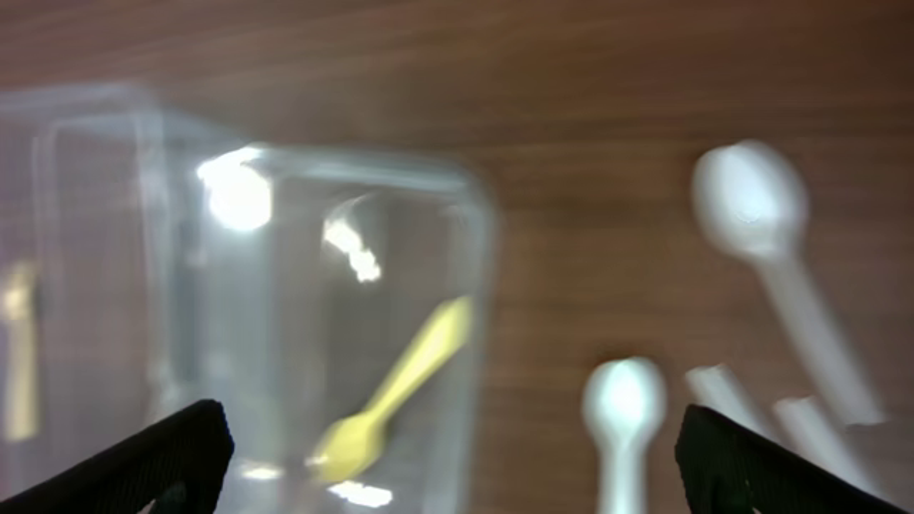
After the pale yellow utensil seen at (x=347, y=451) and the spoon seen at (x=623, y=394) trade places, the pale yellow utensil seen at (x=347, y=451) ends up on which side of where it started in the image, right or left? -> right
With x set to the pale yellow utensil seen at (x=347, y=451)'s center column, would img[:, x:] contain the spoon seen at (x=623, y=394)'s center? -> yes
Is the container seen at (x=249, y=264)'s pixel x-coordinate less than half the image width? -> yes
